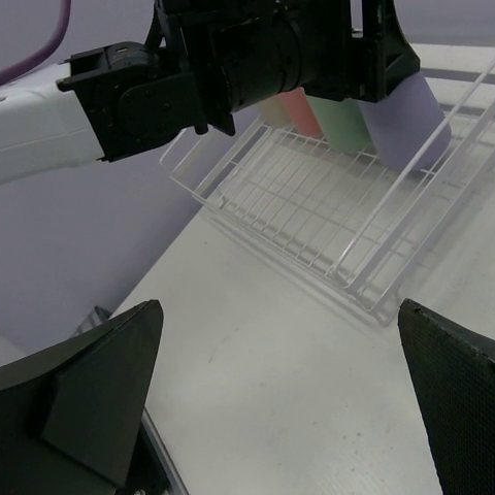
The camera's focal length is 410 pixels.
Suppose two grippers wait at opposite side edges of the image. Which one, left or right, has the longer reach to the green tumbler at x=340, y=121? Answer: left
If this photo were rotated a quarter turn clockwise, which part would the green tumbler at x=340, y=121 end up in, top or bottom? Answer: bottom
